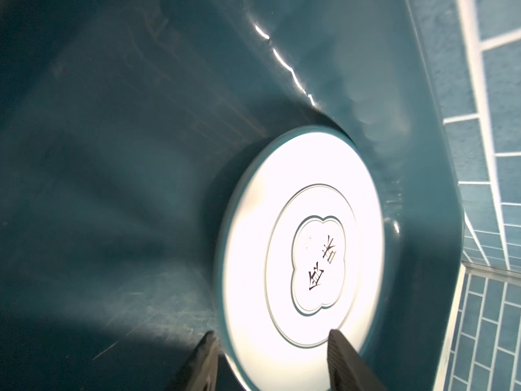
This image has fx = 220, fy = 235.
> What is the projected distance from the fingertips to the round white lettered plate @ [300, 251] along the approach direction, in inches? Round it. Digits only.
3
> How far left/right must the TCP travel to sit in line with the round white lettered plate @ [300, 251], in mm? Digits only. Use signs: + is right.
23
